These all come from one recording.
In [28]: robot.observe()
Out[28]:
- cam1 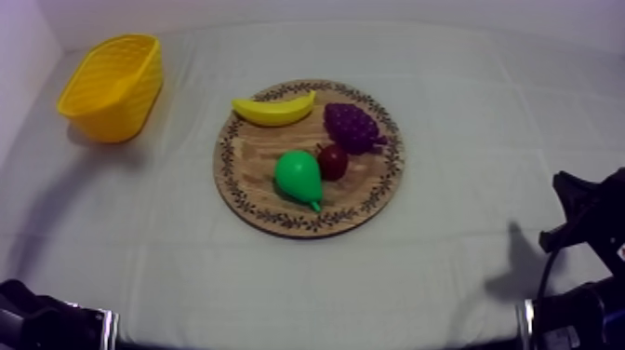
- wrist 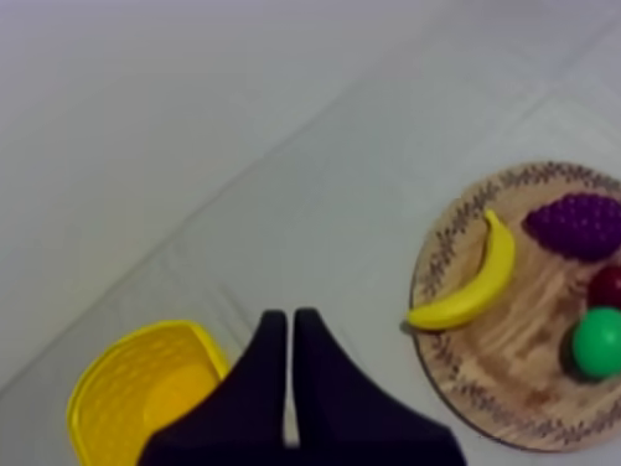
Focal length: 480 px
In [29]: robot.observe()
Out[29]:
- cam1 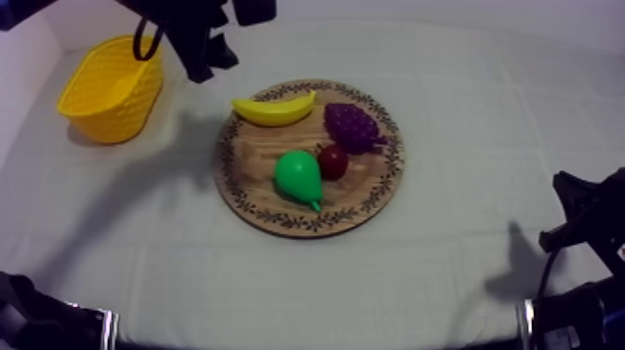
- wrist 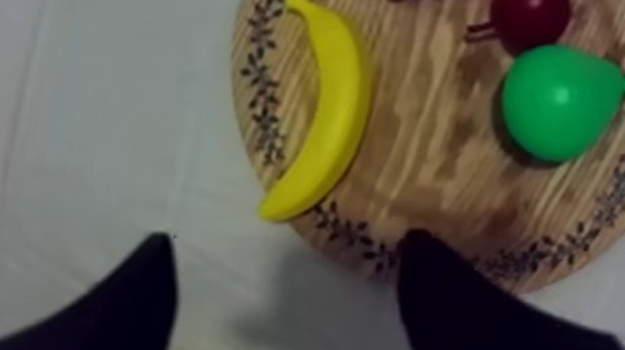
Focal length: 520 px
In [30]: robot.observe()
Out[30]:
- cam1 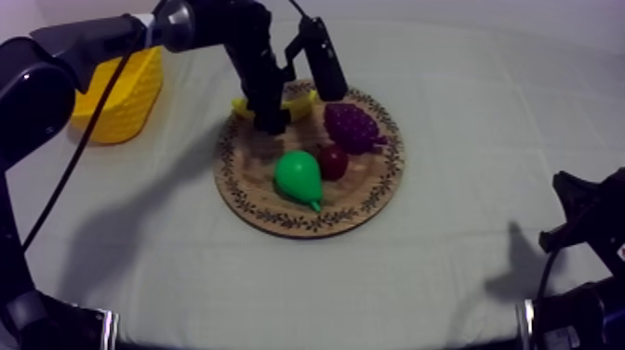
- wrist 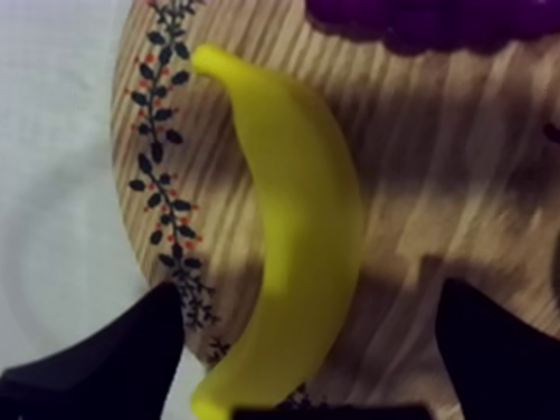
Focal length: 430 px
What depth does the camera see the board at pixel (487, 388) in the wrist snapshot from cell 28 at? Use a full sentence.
The board at pixel (487, 388) in the wrist snapshot from cell 28 has a depth from the camera of 0.443 m.

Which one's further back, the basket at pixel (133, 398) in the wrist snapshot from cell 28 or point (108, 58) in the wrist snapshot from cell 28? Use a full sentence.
Given the basket at pixel (133, 398) in the wrist snapshot from cell 28 and point (108, 58) in the wrist snapshot from cell 28, the farther one from the lens is the basket at pixel (133, 398) in the wrist snapshot from cell 28.

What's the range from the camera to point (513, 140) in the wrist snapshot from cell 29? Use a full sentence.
Point (513, 140) in the wrist snapshot from cell 29 lies at roughly 0.336 m from the camera.

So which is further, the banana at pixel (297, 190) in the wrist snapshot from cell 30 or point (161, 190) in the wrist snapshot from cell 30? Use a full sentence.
Comparing point (161, 190) in the wrist snapshot from cell 30 and the banana at pixel (297, 190) in the wrist snapshot from cell 30, the more distant object is point (161, 190) in the wrist snapshot from cell 30.

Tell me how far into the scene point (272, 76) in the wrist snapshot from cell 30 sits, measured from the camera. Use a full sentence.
Seen from the camera, point (272, 76) in the wrist snapshot from cell 30 lies at a depth of 0.143 m.

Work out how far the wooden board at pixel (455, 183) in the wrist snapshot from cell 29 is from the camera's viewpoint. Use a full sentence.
The distance between the lens and the wooden board at pixel (455, 183) in the wrist snapshot from cell 29 is 0.349 m.

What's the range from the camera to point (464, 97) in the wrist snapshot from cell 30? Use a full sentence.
The photo places point (464, 97) in the wrist snapshot from cell 30 at a depth of 0.149 m.

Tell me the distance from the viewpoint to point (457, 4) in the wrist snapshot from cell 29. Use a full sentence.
The distance from the camera to point (457, 4) in the wrist snapshot from cell 29 is 0.342 m.

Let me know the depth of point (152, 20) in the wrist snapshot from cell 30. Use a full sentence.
From where the picture was taken, point (152, 20) in the wrist snapshot from cell 30 is about 0.156 m away.

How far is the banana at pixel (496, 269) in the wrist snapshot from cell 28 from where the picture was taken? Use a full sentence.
The estimated depth of the banana at pixel (496, 269) in the wrist snapshot from cell 28 from the camera is 0.465 m.

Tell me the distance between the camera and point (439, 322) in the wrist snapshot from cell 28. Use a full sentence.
The distance between the camera and point (439, 322) in the wrist snapshot from cell 28 comes out to 0.459 m.

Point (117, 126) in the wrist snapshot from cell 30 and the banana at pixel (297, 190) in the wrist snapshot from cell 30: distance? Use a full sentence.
The vector from point (117, 126) in the wrist snapshot from cell 30 to the banana at pixel (297, 190) in the wrist snapshot from cell 30 has a length of 0.086 m.

